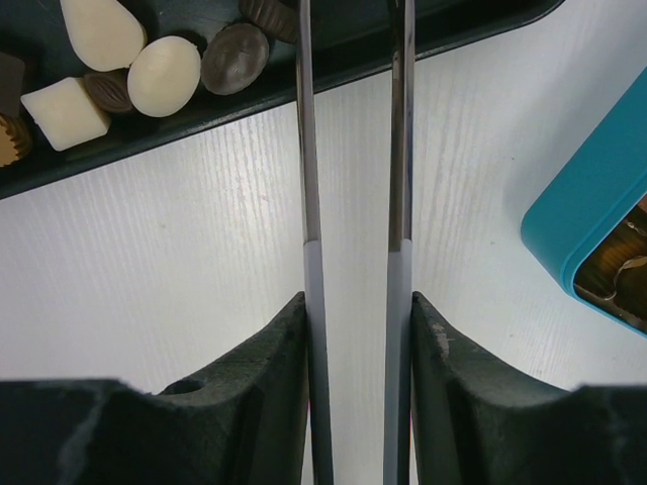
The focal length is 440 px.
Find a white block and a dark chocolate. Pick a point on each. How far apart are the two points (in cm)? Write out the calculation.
White block: pixel (71, 120), depth: about 20.0 cm
Dark chocolate: pixel (235, 60), depth: about 19.5 cm
Difference in the image plane: about 8.1 cm
Depth difference = 20.0 - 19.5 = 0.5 cm
Total distance = sqrt(difference in the image plane^2 + depth difference^2) = sqrt(8.1^2 + 0.5^2) = 8.1 cm
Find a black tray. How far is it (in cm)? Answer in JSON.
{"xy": [17, 25], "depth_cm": 19.4}
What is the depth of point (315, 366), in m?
0.127
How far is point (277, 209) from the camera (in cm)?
25.6
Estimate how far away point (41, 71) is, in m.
0.204
